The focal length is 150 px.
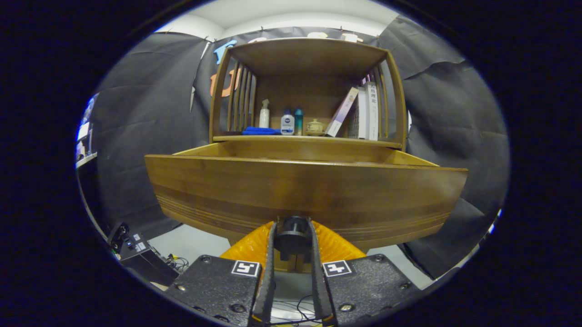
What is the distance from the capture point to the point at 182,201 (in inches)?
6.43

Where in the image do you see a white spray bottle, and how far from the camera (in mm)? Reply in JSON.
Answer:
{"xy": [264, 114], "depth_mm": 626}

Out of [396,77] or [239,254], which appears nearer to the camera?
[239,254]

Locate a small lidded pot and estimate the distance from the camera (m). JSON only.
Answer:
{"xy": [314, 126], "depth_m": 0.594}

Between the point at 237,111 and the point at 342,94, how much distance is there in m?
0.496

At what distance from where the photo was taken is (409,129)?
80.8 centimetres

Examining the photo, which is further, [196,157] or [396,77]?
[396,77]

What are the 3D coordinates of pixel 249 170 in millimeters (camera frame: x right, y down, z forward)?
(-46, 5, 141)

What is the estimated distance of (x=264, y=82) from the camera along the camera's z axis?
628 millimetres

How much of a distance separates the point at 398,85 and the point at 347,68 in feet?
0.983

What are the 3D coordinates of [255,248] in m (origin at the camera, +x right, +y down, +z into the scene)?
(-0.029, 0.070, 0.089)

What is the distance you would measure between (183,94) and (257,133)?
3.057 feet

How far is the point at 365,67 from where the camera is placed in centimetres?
42.0

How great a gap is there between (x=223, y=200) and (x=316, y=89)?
0.692 meters

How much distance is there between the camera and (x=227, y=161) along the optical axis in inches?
5.52

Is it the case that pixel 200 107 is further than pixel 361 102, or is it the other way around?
pixel 200 107

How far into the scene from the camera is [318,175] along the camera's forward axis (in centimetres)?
13.5

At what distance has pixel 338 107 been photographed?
2.080 feet

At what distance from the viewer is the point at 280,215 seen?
0.498 feet

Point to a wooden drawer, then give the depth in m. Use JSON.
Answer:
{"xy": [304, 190], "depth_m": 0.141}
